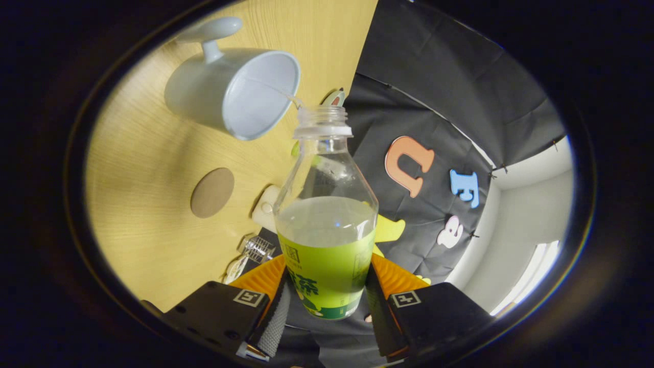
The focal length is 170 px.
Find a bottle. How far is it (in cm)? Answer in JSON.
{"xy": [325, 207], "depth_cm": 8.5}
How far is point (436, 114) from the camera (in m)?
0.807
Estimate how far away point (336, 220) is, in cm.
8.3
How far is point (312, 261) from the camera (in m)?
0.085
